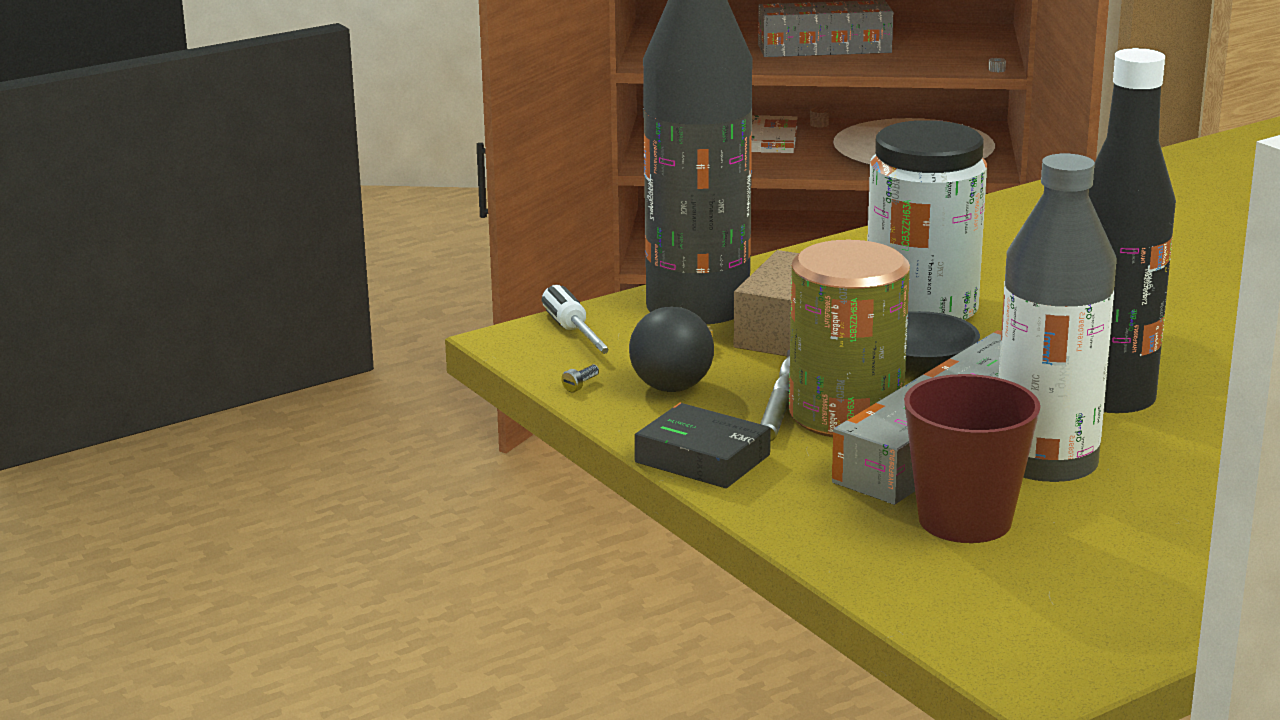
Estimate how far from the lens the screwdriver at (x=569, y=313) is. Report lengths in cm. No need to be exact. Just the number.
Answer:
149
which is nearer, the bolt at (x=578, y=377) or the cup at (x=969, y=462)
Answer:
cup
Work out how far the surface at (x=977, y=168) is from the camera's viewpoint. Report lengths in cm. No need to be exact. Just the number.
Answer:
145
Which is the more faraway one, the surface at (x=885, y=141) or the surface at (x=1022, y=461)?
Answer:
surface at (x=885, y=141)
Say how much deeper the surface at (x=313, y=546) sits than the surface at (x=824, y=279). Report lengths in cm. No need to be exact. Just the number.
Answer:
167
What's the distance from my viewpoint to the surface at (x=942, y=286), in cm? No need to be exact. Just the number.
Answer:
147
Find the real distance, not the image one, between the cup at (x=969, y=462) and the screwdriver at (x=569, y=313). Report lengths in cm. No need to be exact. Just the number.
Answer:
40
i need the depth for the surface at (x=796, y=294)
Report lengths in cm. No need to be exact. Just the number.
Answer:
132
